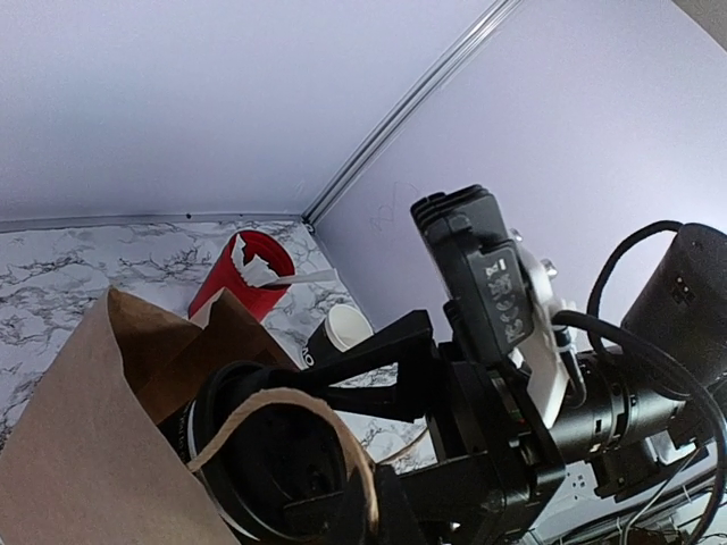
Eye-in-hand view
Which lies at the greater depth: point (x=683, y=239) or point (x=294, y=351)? point (x=294, y=351)
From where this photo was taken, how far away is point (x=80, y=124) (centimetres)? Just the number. 38.4
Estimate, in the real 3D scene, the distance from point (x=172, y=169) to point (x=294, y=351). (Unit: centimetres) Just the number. 37.5
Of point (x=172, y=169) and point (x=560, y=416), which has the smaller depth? point (x=560, y=416)
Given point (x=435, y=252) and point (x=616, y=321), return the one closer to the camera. point (x=435, y=252)
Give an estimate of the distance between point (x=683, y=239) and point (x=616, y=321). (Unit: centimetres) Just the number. 59.6
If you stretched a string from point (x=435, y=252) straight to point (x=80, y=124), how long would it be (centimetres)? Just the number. 53.4
